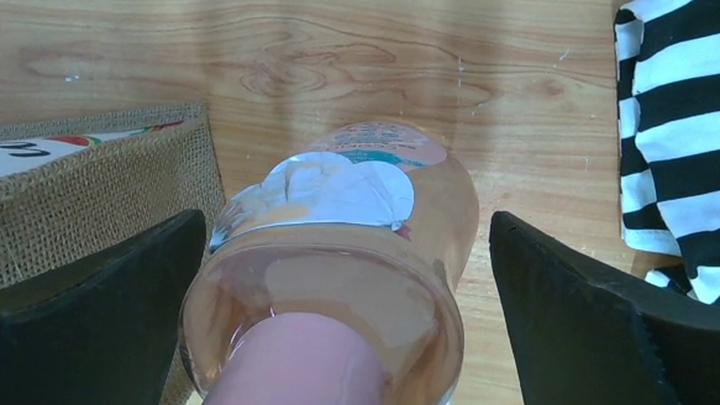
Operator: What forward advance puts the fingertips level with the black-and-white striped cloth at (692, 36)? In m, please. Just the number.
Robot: 0.104
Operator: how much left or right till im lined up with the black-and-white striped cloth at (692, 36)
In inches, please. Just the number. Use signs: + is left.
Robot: -6.1
